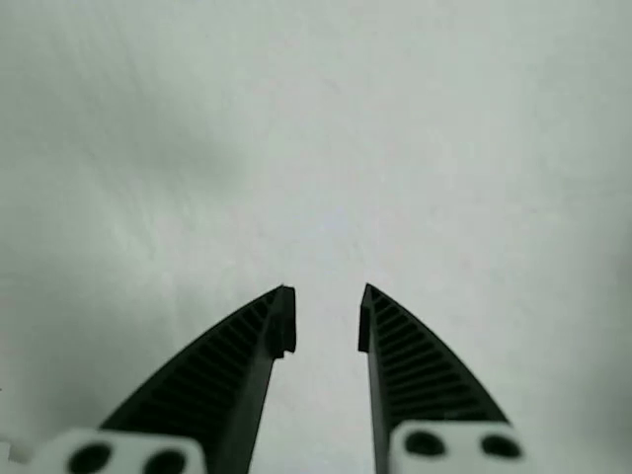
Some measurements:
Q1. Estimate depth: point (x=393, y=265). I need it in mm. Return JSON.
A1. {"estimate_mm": 190}

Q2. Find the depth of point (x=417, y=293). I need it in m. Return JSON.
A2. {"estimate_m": 0.20}

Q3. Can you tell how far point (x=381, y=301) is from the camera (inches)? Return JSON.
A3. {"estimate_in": 5}

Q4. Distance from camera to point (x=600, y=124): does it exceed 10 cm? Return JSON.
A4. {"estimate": true}

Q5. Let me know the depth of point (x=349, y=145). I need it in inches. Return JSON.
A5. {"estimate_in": 7}

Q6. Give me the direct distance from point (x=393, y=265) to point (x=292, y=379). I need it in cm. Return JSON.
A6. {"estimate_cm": 8}

